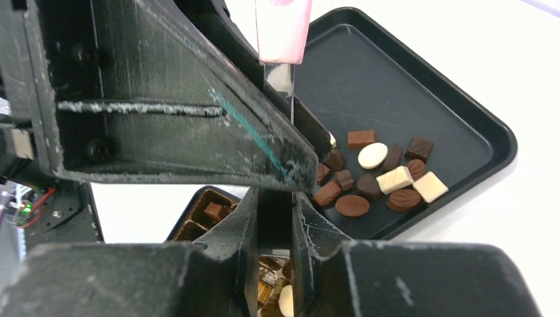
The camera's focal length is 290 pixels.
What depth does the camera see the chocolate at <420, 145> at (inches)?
13.4 in
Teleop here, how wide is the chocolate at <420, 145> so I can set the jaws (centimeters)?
2.5 cm
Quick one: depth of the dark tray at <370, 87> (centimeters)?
41.4 cm
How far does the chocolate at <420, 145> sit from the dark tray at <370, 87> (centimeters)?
12.0 cm
